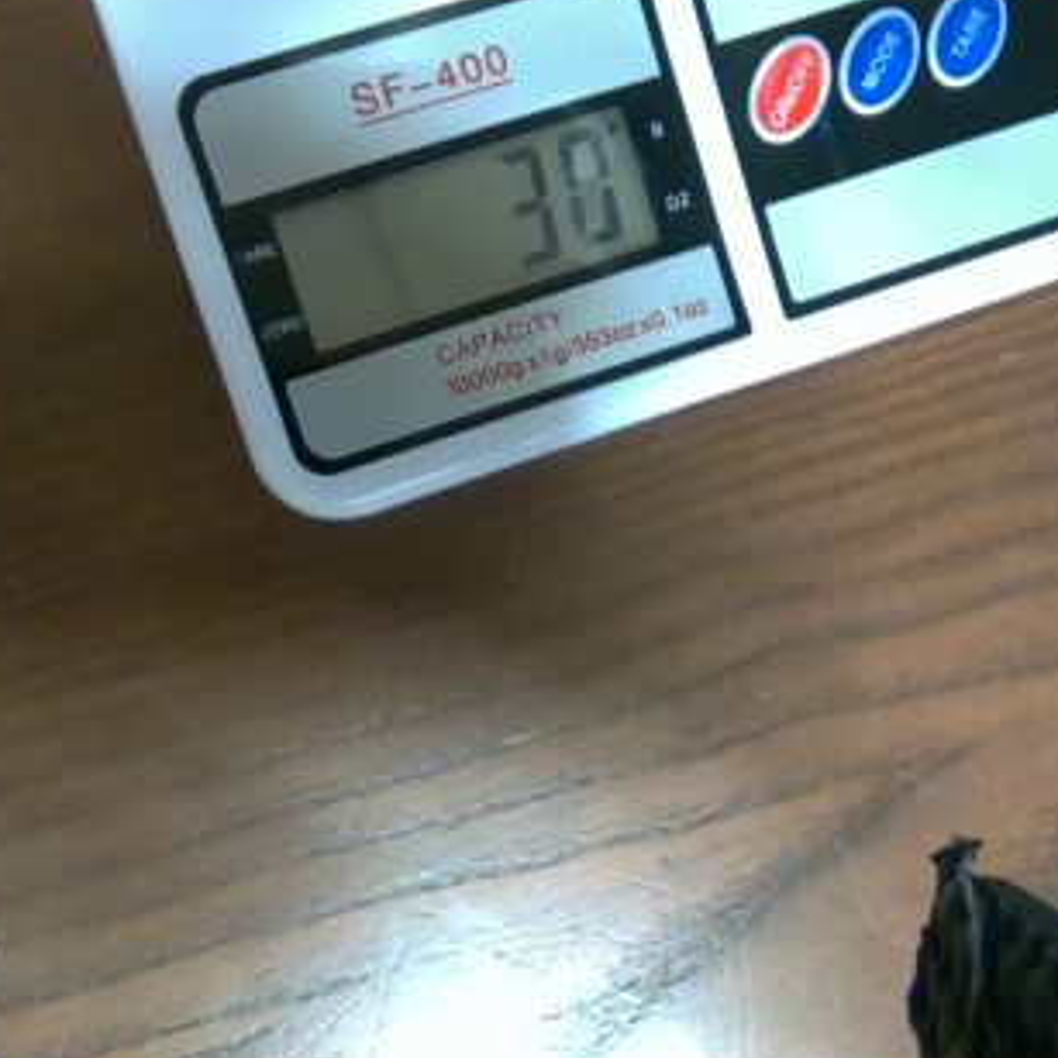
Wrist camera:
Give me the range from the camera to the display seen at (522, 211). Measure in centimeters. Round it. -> 16 cm.
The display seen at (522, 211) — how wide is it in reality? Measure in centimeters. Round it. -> 2 cm.
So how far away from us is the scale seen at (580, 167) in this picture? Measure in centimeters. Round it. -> 16 cm.
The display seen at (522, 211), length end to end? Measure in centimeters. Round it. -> 5 cm.
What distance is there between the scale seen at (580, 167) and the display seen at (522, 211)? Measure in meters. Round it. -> 0.01 m.
